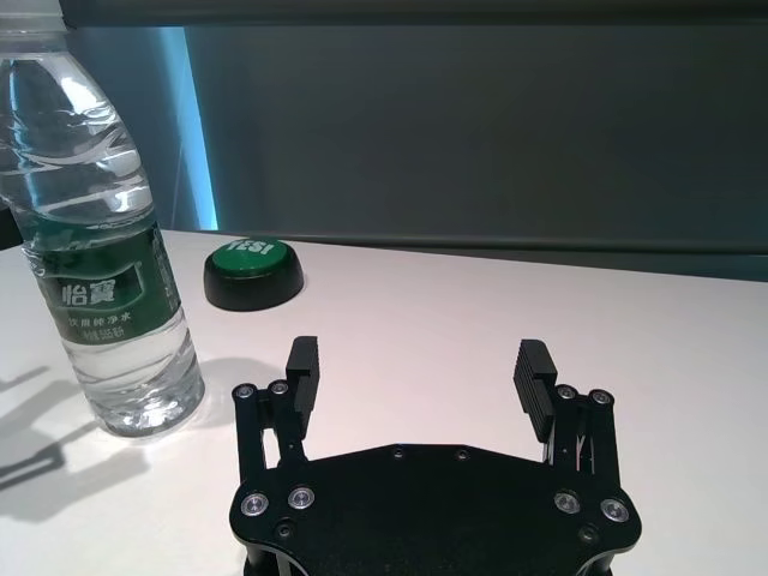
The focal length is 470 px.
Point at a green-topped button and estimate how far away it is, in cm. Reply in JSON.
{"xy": [252, 273], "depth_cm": 38.6}
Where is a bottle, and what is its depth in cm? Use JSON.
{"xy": [73, 180], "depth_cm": 20.9}
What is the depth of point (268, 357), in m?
0.344
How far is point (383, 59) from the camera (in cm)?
82.7
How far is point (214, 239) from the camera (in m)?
0.522
